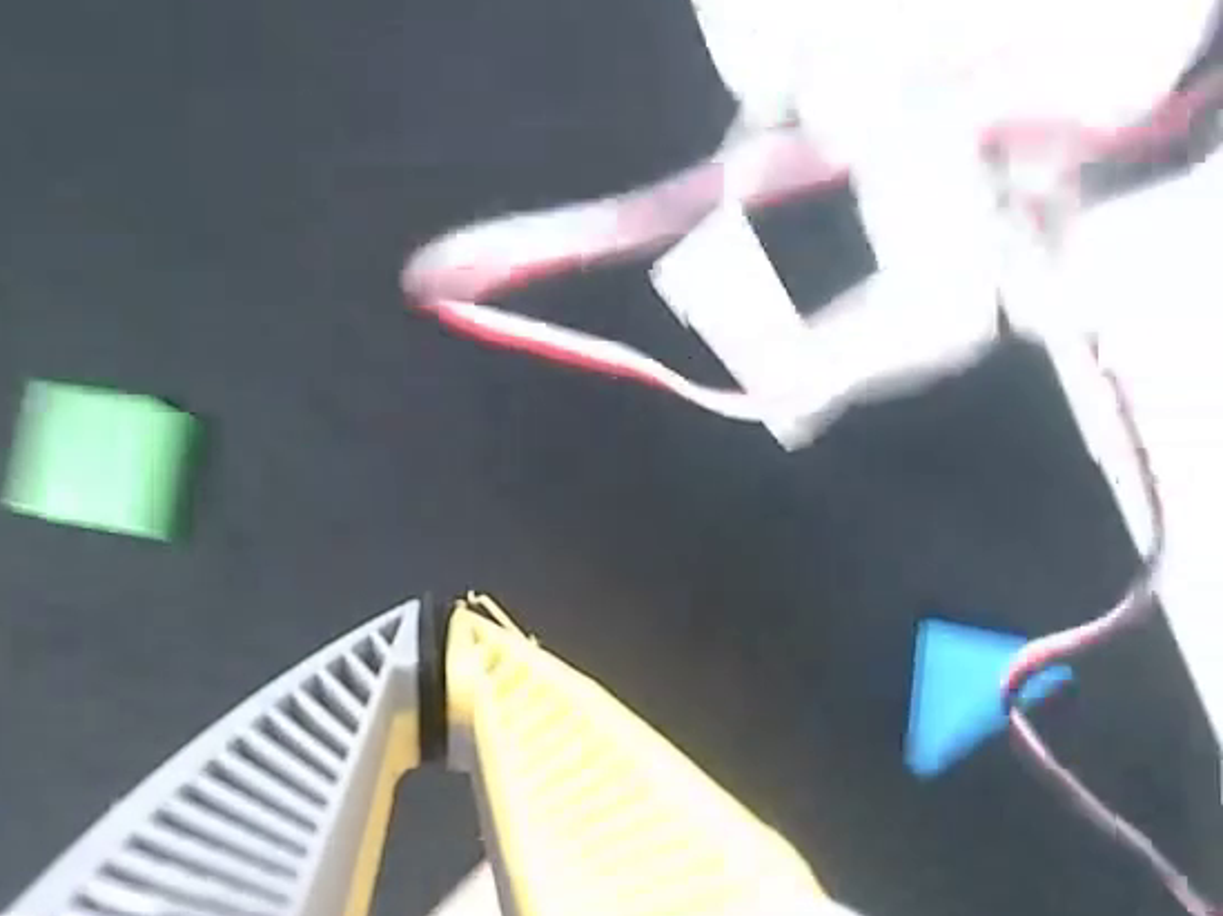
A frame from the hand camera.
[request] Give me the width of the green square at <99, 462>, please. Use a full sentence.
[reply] The estimated width of the green square at <99, 462> is 0.05 m.
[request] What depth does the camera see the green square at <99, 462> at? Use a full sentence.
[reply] The camera depth at the green square at <99, 462> is 0.27 m.
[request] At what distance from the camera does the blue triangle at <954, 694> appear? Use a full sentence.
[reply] The depth of the blue triangle at <954, 694> is 0.25 m.
